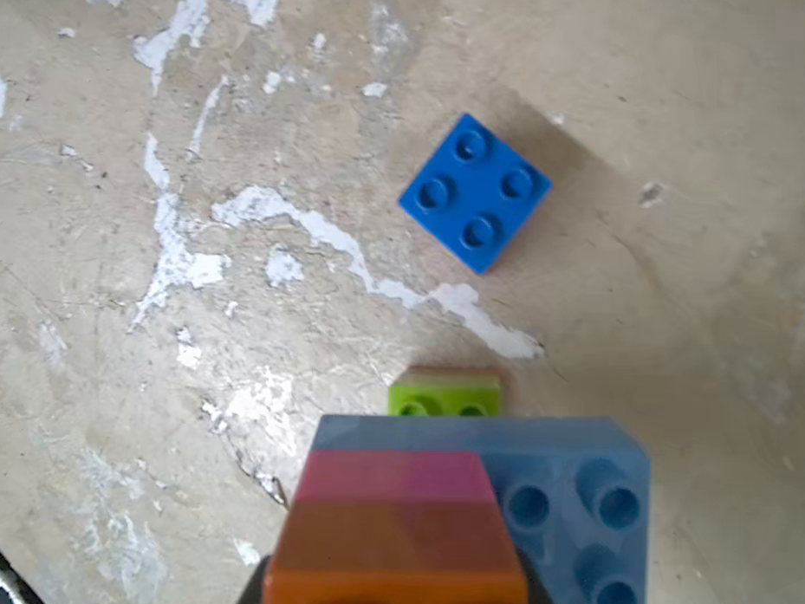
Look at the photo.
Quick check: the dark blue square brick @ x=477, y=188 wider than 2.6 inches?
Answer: no
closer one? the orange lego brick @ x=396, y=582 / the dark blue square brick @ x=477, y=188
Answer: It's the orange lego brick.
